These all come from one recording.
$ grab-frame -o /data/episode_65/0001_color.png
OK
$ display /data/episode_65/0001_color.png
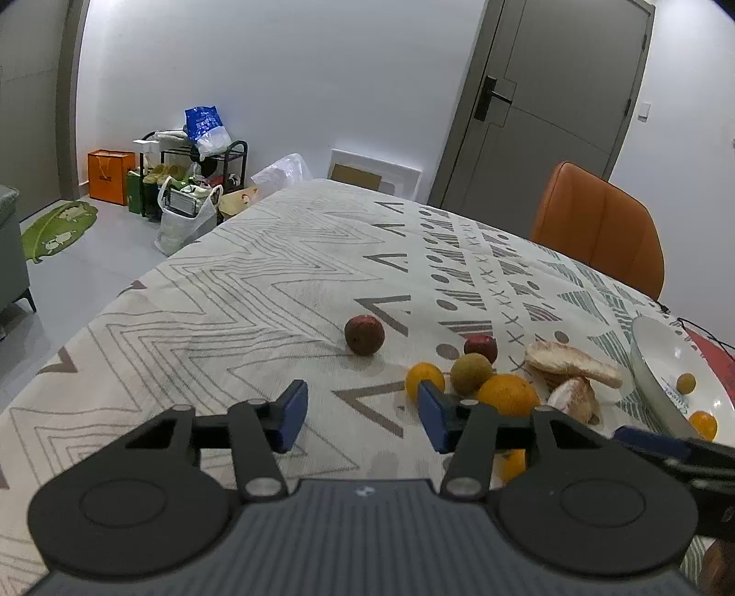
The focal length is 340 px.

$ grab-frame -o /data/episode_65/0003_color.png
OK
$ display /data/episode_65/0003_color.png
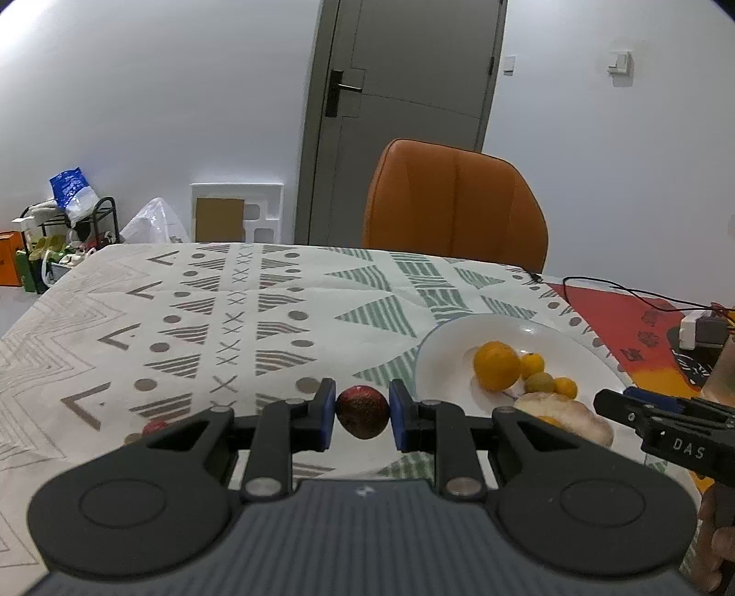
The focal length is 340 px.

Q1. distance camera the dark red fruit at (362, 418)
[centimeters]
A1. 12.6

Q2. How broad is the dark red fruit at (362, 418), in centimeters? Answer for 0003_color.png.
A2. 2.2

